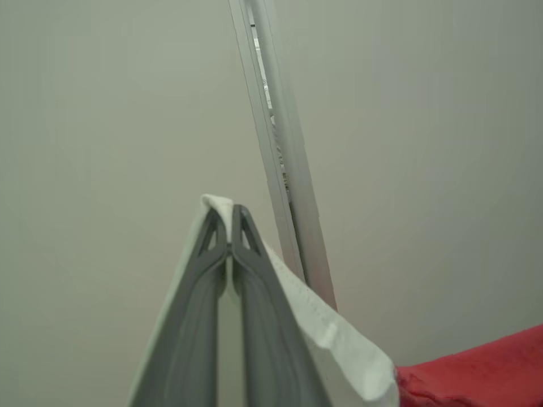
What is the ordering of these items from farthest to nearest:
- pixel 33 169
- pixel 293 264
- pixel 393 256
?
pixel 393 256 > pixel 293 264 > pixel 33 169

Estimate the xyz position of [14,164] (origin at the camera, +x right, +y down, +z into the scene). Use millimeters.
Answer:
(-339, -51, 315)

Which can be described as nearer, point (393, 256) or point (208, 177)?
point (208, 177)

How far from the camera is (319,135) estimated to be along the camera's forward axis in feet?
1.524

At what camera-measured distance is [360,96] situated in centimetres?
48.9

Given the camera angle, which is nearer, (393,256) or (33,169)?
(33,169)

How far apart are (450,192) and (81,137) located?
0.623m

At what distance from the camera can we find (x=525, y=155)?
23.88 inches

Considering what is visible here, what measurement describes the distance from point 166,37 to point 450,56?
52.3 centimetres

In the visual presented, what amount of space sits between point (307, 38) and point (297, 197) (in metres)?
0.266

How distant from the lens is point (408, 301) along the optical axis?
0.515 metres

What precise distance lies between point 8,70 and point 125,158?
0.620ft

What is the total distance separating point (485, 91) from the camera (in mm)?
575

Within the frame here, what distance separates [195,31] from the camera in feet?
1.286

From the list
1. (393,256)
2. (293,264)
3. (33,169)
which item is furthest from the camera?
(393,256)

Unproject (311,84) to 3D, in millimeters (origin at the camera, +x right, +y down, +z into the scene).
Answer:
(65, -197, 460)

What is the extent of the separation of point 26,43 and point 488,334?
916mm

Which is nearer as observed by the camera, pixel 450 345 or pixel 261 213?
pixel 261 213

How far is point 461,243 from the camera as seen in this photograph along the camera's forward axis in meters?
0.553

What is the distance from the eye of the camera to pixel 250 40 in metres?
0.424

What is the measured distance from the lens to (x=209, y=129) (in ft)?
1.309

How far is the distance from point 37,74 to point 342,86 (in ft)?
1.509

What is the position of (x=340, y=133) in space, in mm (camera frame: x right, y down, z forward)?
(114, -117, 476)
